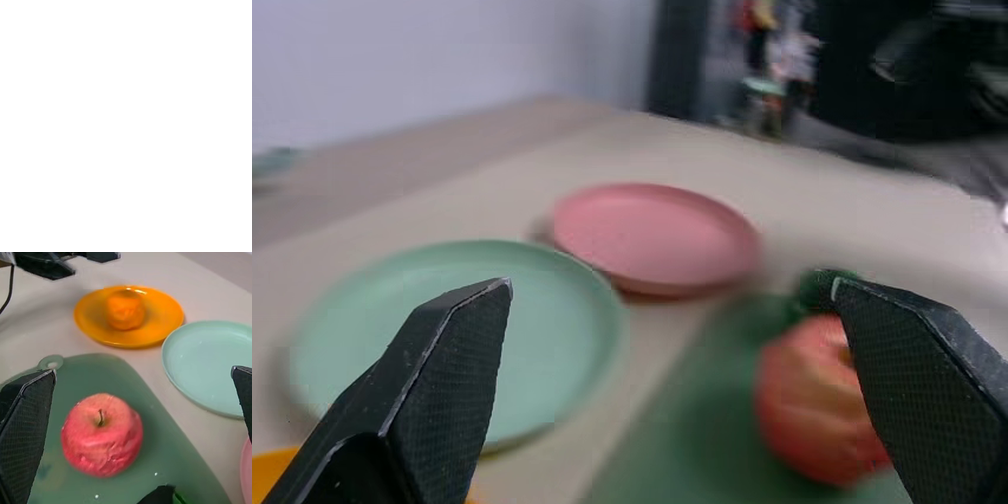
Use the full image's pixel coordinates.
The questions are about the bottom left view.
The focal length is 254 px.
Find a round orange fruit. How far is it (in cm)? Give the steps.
Pixel: (125, 309)
Edge pixels: (123, 291), (128, 330)
Apparent span = √((128 − 123)² + (330 − 291)²) = 39 px
True span ≈ 6.6 cm
Distance = focal length × true span / apparent span = 254 × 6.6 / 39 = 43.0 cm
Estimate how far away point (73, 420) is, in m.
0.233
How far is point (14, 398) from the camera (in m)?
0.069
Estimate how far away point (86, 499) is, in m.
0.240
